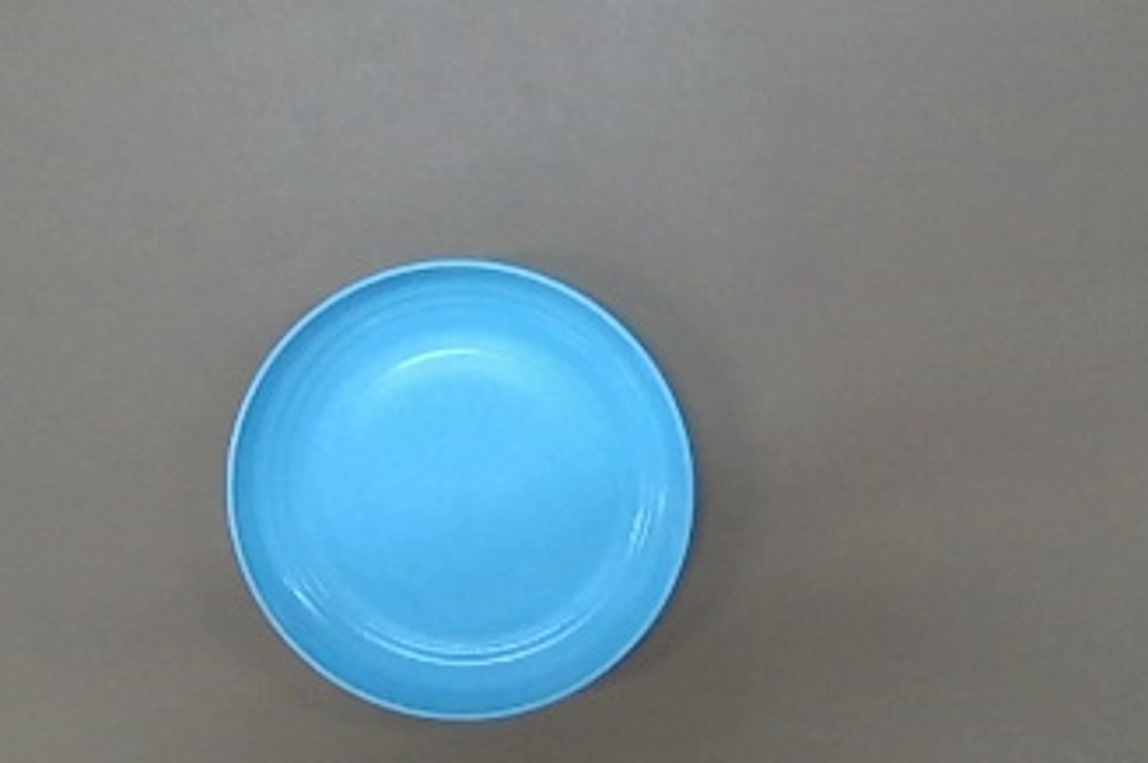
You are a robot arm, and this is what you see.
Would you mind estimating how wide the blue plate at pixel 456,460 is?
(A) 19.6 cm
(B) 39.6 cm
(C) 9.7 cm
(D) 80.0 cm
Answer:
A
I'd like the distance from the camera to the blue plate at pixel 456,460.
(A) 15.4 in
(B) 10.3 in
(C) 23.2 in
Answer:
C
